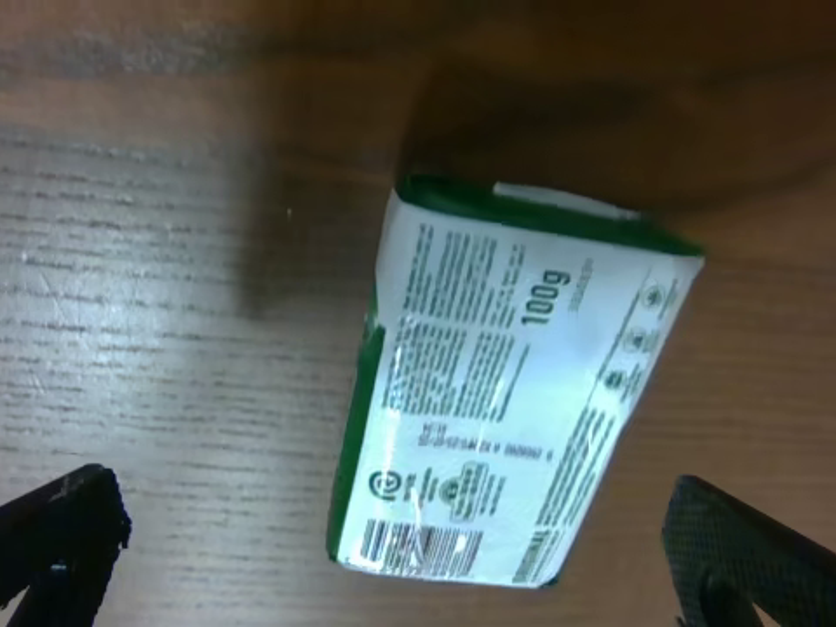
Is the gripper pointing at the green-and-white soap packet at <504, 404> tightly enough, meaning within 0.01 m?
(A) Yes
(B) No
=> (B)
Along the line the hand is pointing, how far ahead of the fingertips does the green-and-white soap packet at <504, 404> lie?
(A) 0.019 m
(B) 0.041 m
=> (A)
